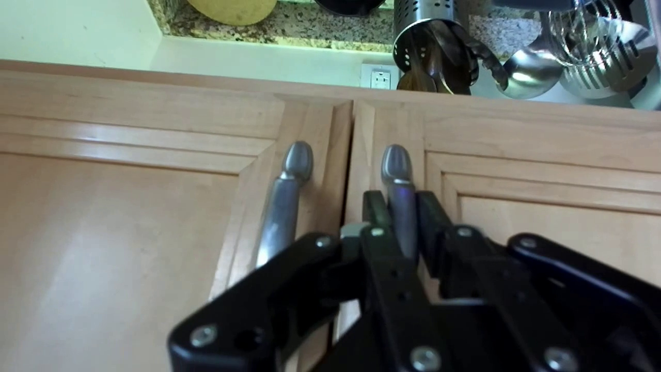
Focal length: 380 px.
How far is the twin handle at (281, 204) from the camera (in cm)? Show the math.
True size ≈ 1.4 cm
Endpoints: (267, 201), (297, 209)
Size in the image = sqrt((297 - 267)^2 + (209 - 201)^2) = 31 px
Distance = focal length * true size / size in the image = 380 * 1.4 / 31 = 17.2 cm
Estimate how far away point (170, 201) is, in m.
0.20
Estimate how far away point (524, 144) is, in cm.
20.5
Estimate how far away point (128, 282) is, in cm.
18.3
